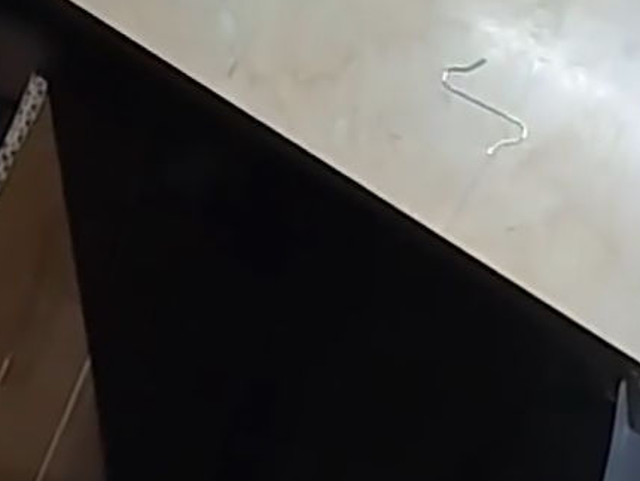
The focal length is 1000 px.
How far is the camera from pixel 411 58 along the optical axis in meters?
0.337

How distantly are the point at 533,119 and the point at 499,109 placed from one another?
0.039 ft

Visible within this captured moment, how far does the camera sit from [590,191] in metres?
0.312

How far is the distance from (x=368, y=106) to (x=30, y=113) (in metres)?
0.141

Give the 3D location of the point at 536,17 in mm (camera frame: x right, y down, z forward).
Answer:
(74, -77, 333)

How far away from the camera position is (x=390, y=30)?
1.120 ft

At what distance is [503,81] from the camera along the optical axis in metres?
0.329

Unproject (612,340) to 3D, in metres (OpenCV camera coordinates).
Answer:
(0.088, 0.030, 0.298)

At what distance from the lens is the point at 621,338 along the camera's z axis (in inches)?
11.73

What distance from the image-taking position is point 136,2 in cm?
35.7

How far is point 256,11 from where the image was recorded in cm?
35.1

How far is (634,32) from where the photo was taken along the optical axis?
326 millimetres

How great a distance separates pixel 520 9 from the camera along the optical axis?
336mm

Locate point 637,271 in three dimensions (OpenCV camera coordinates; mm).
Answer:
(98, 10, 304)
